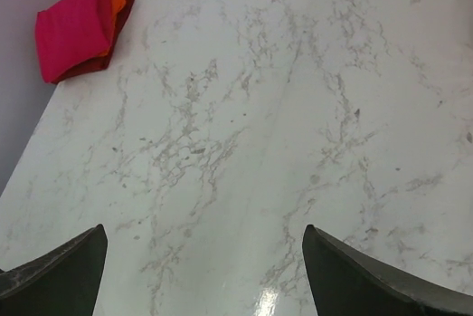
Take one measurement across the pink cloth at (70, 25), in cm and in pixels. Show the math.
Physical size ≈ 19.7 cm
Opposite edges: (36, 46), (110, 3)
Size in pixels = √((110 − 36)² + (46 − 3)²) = 86 px
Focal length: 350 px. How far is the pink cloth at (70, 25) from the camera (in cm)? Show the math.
Depth = focal length × physical size / size in pixels = 350 × 19.7 / 86 = 80.2 cm
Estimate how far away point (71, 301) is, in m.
0.113
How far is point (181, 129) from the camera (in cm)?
60.3
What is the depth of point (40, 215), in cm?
69.2
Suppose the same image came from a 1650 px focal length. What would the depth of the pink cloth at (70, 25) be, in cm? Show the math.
Depth = focal length × physical size / size in pixels = 1650 × 19.7 / 86 = 378.0 cm
